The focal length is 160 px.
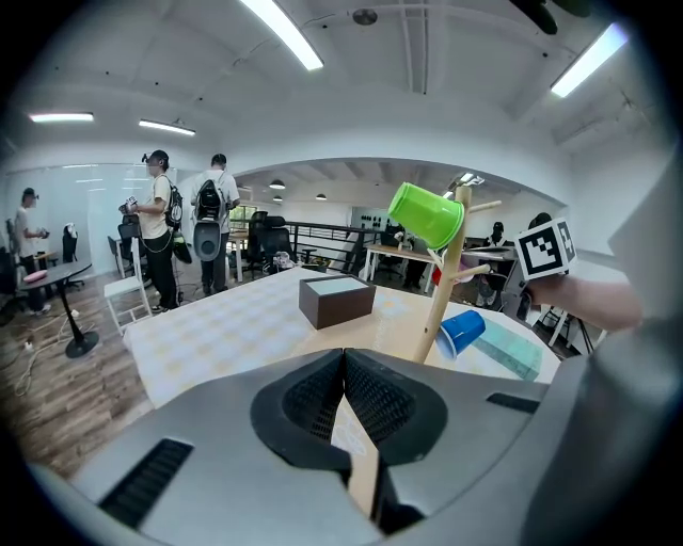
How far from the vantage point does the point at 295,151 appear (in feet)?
9.18

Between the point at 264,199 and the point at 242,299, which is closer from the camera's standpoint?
the point at 242,299

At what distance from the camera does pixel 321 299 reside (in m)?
0.38

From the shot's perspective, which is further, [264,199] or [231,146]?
[264,199]

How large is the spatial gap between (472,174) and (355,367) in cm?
345.6

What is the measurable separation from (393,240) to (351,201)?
243.9 centimetres

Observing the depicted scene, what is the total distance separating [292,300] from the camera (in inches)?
21.29

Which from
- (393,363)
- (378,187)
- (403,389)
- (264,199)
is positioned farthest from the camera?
(264,199)

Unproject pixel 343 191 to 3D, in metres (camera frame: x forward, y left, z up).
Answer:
(4.701, -0.071, 2.476)

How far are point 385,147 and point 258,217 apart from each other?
2.38 meters

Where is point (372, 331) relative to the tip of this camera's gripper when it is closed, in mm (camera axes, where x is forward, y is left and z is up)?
(311, -80, -111)

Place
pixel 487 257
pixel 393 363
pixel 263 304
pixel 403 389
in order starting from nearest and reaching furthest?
pixel 403 389 < pixel 393 363 < pixel 487 257 < pixel 263 304

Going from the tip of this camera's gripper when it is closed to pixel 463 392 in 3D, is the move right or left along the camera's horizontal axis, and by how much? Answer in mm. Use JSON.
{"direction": "right", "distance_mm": 44}

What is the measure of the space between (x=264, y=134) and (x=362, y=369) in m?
4.60

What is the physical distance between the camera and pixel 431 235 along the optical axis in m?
0.17

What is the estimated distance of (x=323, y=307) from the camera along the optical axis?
0.39 m

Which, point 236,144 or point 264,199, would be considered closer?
point 236,144

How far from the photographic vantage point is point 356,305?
1.505 feet

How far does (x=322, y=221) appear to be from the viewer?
505.0 cm

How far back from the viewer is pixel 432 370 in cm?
7.0

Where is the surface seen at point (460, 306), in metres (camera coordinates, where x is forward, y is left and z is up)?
(0.612, -0.530, -0.157)

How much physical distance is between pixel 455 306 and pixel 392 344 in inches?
17.43

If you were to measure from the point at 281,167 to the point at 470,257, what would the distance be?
4.05m

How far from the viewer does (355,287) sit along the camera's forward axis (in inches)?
18.25

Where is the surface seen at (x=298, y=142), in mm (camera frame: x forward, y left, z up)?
(2712, 861, 2620)

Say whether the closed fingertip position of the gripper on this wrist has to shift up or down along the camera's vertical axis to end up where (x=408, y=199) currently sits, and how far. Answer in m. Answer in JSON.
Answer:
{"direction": "up", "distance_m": 0.134}

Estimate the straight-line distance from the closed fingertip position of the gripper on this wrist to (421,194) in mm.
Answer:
175
